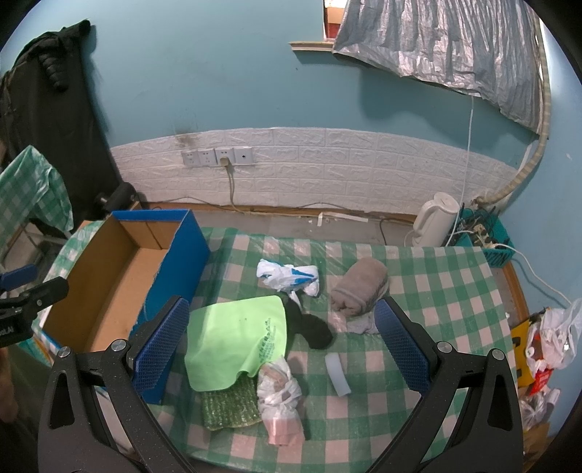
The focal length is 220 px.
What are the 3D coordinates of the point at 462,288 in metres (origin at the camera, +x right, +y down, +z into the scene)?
(0.366, 0.107, 0.335)

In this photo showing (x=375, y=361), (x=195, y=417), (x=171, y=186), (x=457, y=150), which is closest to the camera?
(x=195, y=417)

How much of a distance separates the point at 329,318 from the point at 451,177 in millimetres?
877

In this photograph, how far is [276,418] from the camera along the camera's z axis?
203 mm

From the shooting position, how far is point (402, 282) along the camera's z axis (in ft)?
1.215

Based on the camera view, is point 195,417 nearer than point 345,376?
Yes

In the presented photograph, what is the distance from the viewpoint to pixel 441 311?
31.9cm

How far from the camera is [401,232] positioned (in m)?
0.938

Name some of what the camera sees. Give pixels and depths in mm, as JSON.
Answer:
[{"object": "green-checked cloth", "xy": [418, 277], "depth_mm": 372}, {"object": "white brick-pattern strip", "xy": [327, 164], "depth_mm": 851}, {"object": "teal wall", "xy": [236, 73], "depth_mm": 626}, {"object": "green cloth", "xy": [236, 338], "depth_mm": 307}, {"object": "kettle", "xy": [435, 218], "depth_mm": 713}]

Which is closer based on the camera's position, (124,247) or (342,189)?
(124,247)

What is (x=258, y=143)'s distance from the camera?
831 millimetres

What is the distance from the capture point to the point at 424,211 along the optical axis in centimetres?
71.1

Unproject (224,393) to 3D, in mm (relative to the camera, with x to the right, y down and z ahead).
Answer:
(-76, 209, 239)

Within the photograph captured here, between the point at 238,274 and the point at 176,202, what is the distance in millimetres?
933

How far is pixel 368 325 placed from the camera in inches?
12.06

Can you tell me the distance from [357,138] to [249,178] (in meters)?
0.486

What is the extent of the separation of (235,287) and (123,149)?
1.068 meters

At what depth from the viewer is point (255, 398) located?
24.1cm
